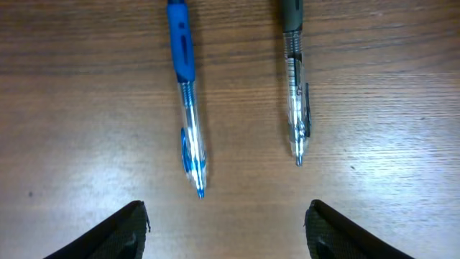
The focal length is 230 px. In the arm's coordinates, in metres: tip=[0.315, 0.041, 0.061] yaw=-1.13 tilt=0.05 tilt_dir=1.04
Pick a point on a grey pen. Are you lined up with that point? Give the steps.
Grey pen: pixel (297, 128)
Going straight down, the gripper lands at: (232, 137)
Error right in the image: about 0.042 m
Error up in the image: about 0.010 m
Image right, in the arm's axes = (cos(yaw), sin(yaw)) = (cos(-1.13), sin(-1.13)) = (0.427, -0.904)
Image up, in the arm's axes = (-sin(yaw), cos(yaw)) = (0.904, 0.427)
Move = error right * image right + error up * image up = 0.042 * (0.427, -0.904) + 0.010 * (0.904, 0.427) = (0.027, -0.034) m
Target = tip + move = (0.315, 0.041) + (0.027, -0.034) = (0.342, 0.007) m
Distance to move = sqrt(0.027^2 + (-0.034)^2) = 0.043 m
Lined up (within 0.02 m)? 0.043 >= 0.02, so no
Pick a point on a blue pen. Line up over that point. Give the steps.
Blue pen: pixel (194, 150)
Going straight down, the gripper lands at: (232, 137)
Error right in the image: about -0.025 m
Error up in the image: about -0.007 m
Image right, in the arm's axes = (cos(yaw), sin(yaw)) = (cos(-1.13), sin(-1.13)) = (0.427, -0.904)
Image up, in the arm's axes = (-sin(yaw), cos(yaw)) = (0.904, 0.427)
Move = error right * image right + error up * image up = -0.025 * (0.427, -0.904) + (-0.007) * (0.904, 0.427) = (-0.017, 0.020) m
Target = tip + move = (0.315, 0.041) + (-0.017, 0.020) = (0.298, 0.061) m
Distance to move = sqrt((-0.017)^2 + 0.020^2) = 0.026 m
Lined up already (within 0.02 m)? 0.026 >= 0.02, so no
